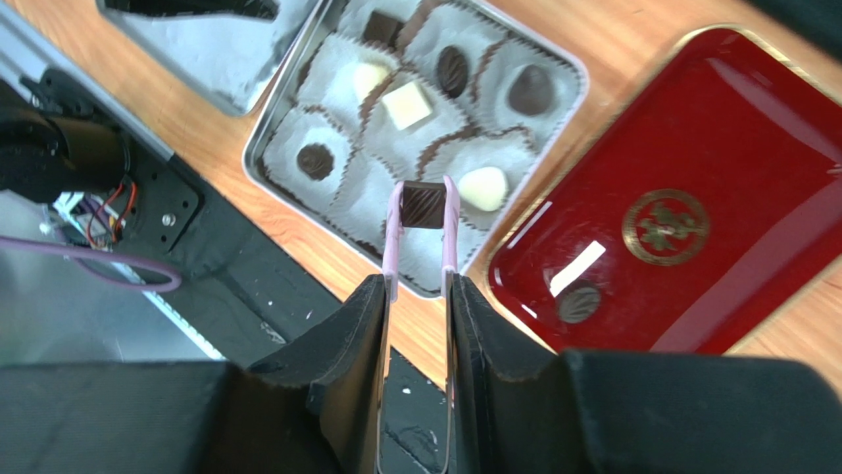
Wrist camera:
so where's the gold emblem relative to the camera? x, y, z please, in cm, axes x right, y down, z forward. 17.9, -0.9, 30.3
